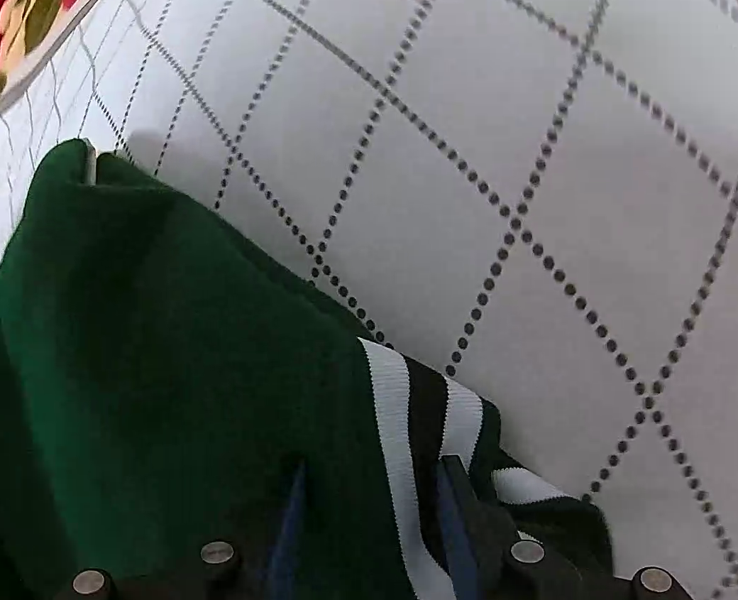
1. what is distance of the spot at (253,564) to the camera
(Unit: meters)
0.069 m
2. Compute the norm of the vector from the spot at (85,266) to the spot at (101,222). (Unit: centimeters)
2.0 cm
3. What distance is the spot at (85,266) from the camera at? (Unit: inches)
6.0 in
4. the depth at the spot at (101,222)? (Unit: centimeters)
15.6 cm
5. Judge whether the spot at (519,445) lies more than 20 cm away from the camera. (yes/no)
no
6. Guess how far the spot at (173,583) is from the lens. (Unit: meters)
0.058 m
